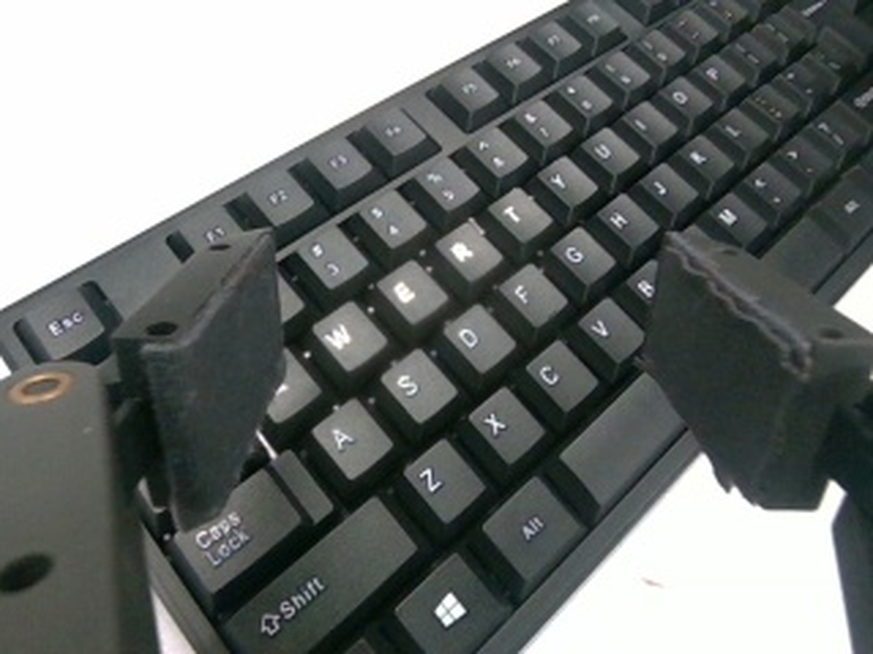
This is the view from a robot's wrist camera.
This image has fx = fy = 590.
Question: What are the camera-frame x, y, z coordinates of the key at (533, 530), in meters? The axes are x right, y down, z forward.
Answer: 0.023, 0.043, 0.124

